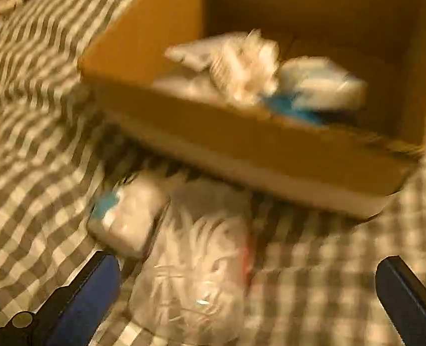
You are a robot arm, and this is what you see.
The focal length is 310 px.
Query: Is pixel column 255, row 302 less than 10 centimetres from the camera?
A. No
B. Yes
Result: A
Query: Please compute the straight-line distance between the open cardboard box at pixel column 274, row 151 and the blue star at pixel column 129, row 214.
A. 5.1 centimetres
B. 9.8 centimetres
Result: B
Query: Pixel column 32, row 153 to pixel column 294, row 31, how far?
A. 40.1 centimetres
B. 27.3 centimetres
Result: B
